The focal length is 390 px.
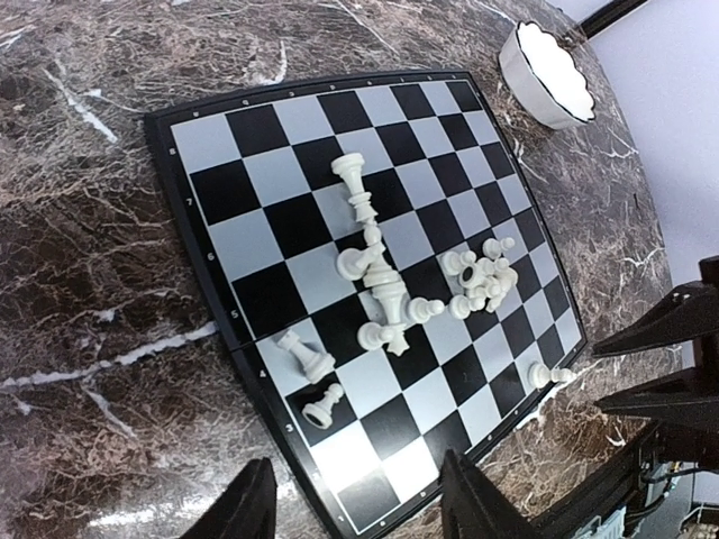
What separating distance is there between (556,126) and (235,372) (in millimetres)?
406

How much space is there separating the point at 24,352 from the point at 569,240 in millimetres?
450

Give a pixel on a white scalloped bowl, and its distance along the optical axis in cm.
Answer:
(548,73), 40.4 cm

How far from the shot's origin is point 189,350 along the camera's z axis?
18.9 cm

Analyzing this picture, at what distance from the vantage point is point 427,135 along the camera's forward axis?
268 millimetres

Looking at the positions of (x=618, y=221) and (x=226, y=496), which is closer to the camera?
(x=226, y=496)

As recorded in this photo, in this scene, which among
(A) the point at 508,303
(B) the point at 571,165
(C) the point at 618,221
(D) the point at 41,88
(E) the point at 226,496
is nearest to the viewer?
(E) the point at 226,496

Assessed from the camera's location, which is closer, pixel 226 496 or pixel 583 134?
pixel 226 496

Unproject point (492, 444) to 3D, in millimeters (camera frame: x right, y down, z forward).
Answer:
(100, 121, 239)

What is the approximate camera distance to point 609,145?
0.462 m

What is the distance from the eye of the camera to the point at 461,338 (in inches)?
9.57

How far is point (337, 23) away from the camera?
281mm

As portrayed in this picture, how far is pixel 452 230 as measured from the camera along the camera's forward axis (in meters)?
0.258

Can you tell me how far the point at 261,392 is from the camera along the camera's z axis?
18.5cm

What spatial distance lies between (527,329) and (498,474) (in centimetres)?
11.6

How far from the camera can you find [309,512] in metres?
0.195

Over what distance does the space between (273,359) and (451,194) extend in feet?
0.545

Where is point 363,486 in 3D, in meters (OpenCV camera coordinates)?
(0.008, 0.122, 0.195)
